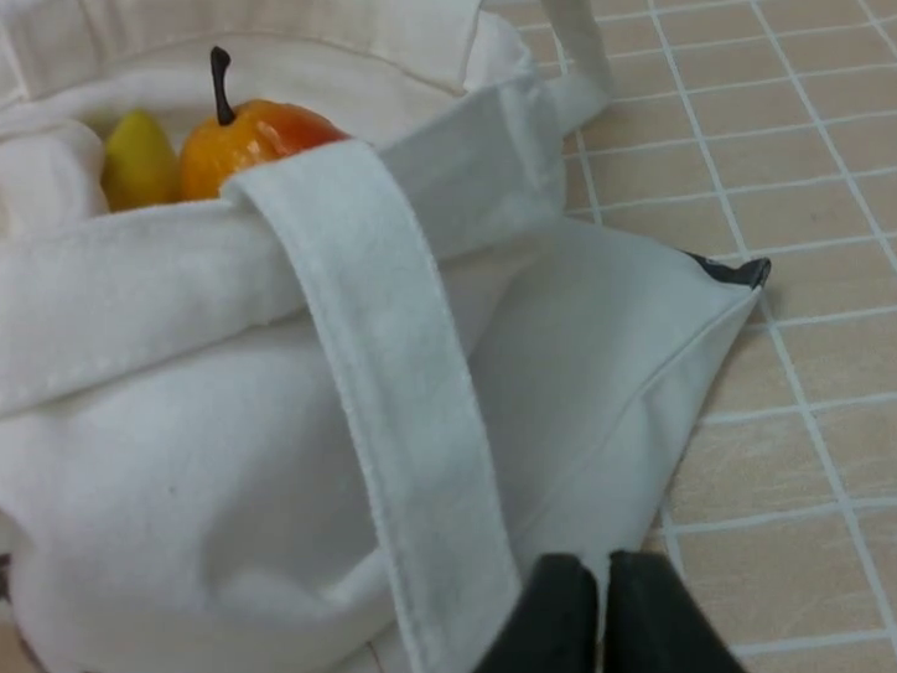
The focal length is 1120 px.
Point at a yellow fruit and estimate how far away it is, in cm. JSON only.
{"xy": [139, 154], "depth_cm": 30.9}
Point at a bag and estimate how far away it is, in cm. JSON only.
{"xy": [177, 457], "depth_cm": 19.7}
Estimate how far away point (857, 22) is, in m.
0.479
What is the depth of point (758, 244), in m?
0.370
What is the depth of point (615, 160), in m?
0.411
